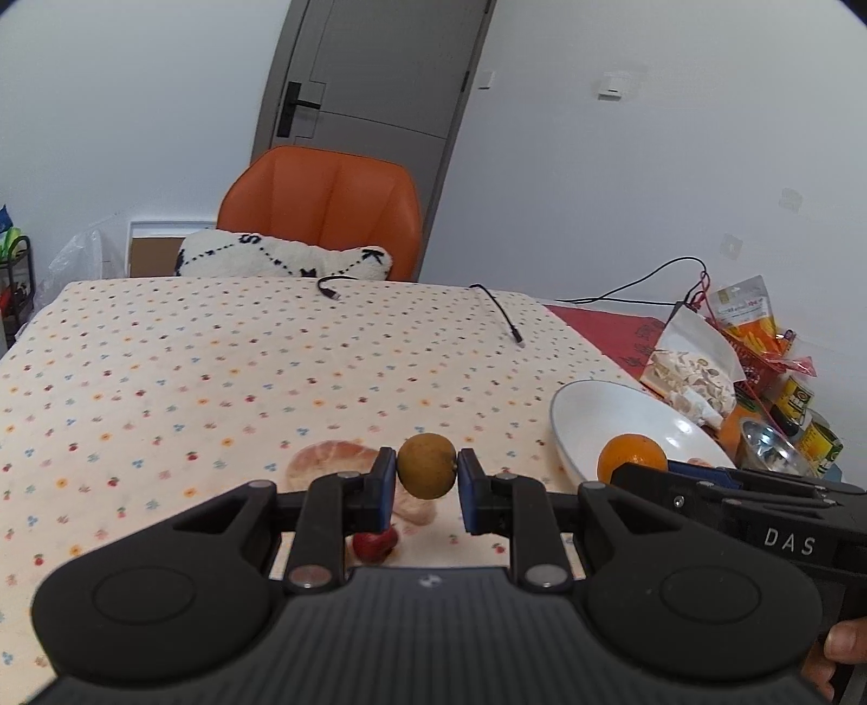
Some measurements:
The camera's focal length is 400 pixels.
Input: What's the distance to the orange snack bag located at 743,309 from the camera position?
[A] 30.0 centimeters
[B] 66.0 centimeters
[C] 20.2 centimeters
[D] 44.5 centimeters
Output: [B]
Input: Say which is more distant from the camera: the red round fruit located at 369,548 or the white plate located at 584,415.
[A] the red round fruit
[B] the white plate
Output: [B]
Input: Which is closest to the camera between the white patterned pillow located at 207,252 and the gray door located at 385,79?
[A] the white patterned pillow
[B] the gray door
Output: [A]
